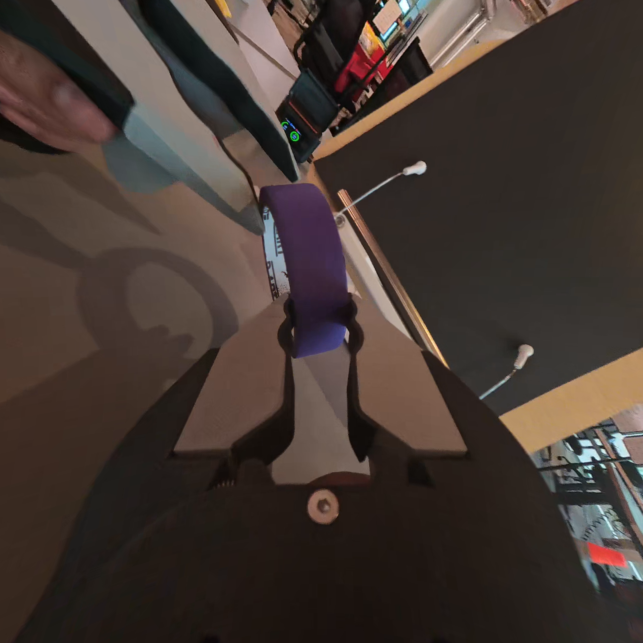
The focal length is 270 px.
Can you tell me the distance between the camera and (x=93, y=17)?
87 mm

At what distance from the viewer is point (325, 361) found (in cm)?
28.9

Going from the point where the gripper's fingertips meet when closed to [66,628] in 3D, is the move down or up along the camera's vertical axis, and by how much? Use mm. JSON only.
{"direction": "down", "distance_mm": 56}

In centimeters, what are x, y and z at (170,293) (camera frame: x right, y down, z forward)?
(-11.2, -2.1, 20.0)

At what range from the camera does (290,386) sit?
8.0cm

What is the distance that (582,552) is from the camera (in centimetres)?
120.6

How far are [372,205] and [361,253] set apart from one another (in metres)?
0.05

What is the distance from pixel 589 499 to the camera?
203.7cm

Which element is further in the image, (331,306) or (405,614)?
(331,306)

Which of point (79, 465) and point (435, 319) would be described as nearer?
point (79, 465)

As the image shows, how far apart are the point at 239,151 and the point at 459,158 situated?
25.9 cm

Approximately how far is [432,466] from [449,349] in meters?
0.21

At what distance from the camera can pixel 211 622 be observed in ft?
0.12

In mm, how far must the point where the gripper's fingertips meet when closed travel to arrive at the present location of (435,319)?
140

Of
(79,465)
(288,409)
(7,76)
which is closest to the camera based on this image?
(288,409)

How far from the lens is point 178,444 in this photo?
6.4 cm

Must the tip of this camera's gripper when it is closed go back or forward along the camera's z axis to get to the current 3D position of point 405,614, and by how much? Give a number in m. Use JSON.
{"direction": "back", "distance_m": 0.115}

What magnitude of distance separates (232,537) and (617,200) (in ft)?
1.18

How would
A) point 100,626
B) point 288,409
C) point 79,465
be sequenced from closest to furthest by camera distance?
point 100,626 → point 288,409 → point 79,465

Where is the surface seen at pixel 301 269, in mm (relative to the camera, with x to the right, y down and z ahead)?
(-8, -22, 114)

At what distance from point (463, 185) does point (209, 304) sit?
0.24 metres

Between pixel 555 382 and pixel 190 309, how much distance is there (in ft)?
1.04

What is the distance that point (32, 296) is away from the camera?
0.14 metres

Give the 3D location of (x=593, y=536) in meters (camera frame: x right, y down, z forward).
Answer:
(3.286, 2.602, 3.262)

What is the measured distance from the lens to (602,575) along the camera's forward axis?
1.79m

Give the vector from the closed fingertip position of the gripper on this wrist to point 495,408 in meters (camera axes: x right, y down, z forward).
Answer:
(0.158, 0.092, 0.091)

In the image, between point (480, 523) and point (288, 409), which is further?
point (288, 409)
